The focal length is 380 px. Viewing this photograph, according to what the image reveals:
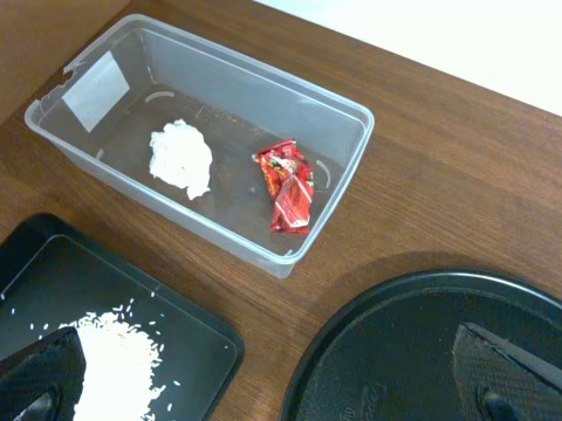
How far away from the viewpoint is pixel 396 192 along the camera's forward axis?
0.457 metres

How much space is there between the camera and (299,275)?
1.344 feet

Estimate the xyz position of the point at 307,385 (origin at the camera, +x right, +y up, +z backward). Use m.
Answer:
(0.025, -0.164, -0.354)

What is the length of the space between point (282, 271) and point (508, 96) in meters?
0.407

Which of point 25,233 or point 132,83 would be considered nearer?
point 25,233

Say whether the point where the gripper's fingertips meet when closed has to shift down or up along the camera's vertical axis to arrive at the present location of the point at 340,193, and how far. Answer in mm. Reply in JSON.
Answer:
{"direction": "up", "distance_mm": 49}

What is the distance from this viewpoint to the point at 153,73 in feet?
1.646

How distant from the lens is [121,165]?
459mm

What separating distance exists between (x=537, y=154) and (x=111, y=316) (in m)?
0.537

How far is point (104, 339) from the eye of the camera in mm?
370

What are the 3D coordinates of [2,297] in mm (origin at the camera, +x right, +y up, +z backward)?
(-288, -91, -384)

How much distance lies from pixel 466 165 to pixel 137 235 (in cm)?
40.4

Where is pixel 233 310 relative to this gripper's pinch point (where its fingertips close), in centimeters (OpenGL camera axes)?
(-4.6, -6.9, -29.6)

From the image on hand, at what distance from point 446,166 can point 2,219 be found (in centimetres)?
53.3

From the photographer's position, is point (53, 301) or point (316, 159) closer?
point (53, 301)

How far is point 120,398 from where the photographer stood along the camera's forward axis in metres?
0.349

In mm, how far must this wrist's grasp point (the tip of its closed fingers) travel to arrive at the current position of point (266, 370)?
299

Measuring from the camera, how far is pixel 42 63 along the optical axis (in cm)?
50.4

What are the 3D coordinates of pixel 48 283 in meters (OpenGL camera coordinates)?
(-0.245, -0.077, -0.392)

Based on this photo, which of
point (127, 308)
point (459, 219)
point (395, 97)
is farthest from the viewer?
point (395, 97)

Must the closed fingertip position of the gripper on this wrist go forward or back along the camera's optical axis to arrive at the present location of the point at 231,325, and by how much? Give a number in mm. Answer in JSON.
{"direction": "forward", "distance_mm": 272}

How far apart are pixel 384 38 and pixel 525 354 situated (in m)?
0.558

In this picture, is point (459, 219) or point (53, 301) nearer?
point (53, 301)

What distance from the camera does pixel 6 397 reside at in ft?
0.221

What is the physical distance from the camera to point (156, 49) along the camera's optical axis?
1.517 ft

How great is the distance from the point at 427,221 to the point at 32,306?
43.7cm

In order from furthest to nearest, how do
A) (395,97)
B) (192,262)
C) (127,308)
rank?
(395,97) > (192,262) > (127,308)
